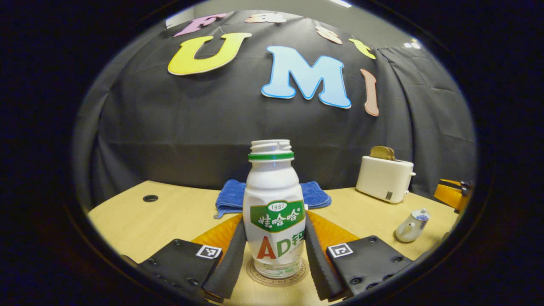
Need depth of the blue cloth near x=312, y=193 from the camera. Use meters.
About 0.423 meters.
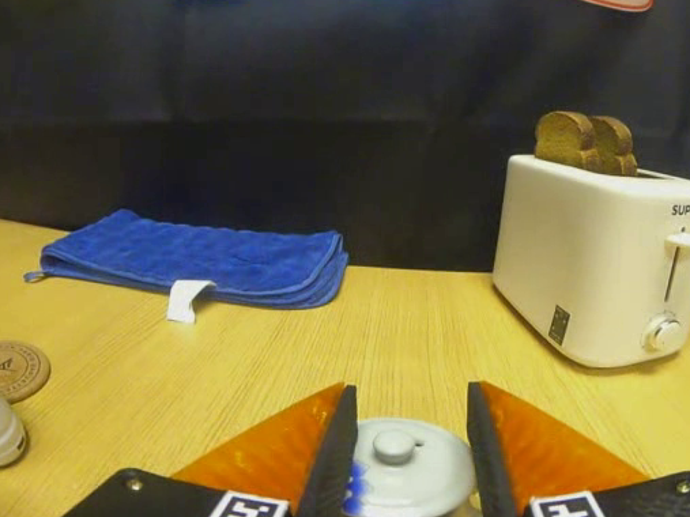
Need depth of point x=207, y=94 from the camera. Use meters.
About 0.463 meters.
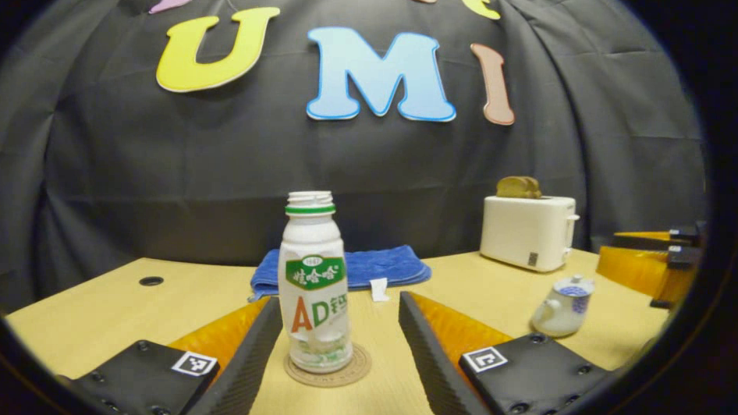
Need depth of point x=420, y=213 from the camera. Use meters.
About 0.622 meters.
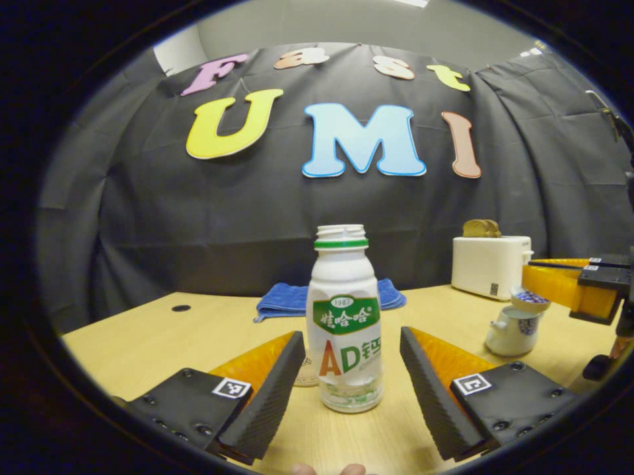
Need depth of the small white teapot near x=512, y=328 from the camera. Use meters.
About 0.151 meters.
